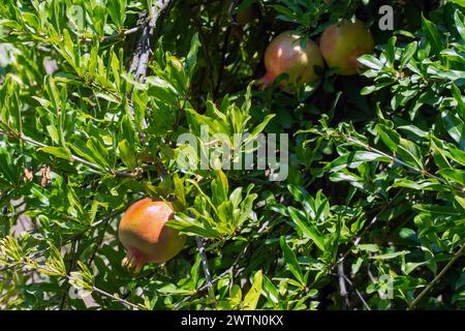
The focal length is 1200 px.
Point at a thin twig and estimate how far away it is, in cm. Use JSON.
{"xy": [402, 162], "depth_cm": 141.2}
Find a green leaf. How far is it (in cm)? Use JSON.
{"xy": [291, 261], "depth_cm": 146.4}
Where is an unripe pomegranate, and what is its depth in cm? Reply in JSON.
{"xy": [149, 234], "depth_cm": 146.3}
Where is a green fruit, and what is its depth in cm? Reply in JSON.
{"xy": [291, 60], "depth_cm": 167.9}
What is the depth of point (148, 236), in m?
1.464
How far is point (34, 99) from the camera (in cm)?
191.0
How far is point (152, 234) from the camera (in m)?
1.463
